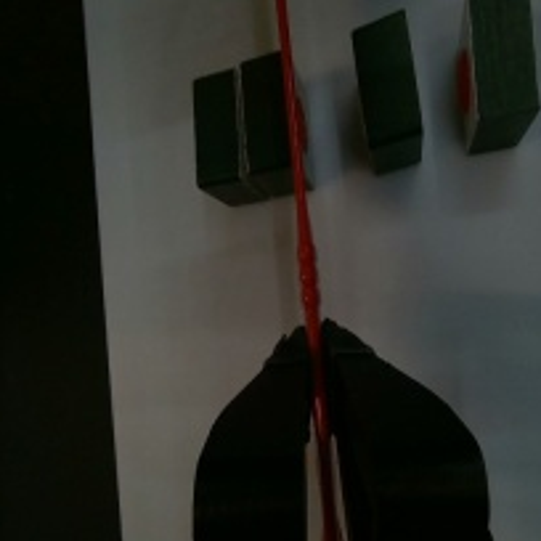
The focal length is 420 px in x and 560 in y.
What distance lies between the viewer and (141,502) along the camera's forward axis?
0.23 meters

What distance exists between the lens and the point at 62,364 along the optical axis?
10.14 inches

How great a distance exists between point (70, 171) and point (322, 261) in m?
0.16

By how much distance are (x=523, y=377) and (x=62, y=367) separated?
25.1cm

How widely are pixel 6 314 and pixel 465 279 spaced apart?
27.5cm

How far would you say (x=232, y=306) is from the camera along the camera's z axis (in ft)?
0.72

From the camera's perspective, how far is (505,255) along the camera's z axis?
17.4cm

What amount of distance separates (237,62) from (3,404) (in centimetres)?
21.8

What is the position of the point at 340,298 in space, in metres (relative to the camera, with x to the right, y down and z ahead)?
(0.034, 0.010, 0.198)

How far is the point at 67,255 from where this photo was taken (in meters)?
0.26

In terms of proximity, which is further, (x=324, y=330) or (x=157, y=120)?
(x=157, y=120)

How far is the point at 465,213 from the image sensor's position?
18.0cm

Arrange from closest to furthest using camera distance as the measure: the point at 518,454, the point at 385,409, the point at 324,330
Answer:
the point at 385,409
the point at 324,330
the point at 518,454

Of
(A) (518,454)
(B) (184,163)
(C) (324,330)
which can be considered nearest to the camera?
(C) (324,330)

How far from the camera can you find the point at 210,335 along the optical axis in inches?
8.75

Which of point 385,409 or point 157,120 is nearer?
point 385,409

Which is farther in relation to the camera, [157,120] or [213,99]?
[157,120]

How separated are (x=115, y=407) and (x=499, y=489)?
20.2cm

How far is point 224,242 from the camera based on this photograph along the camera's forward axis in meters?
0.22

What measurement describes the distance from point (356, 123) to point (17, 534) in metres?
0.28

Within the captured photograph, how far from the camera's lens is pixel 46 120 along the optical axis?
271 millimetres

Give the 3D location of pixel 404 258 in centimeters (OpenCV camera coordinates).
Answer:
(6.2, -0.4, 18.9)

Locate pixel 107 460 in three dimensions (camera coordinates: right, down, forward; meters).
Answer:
(-0.094, 0.082, 0.242)
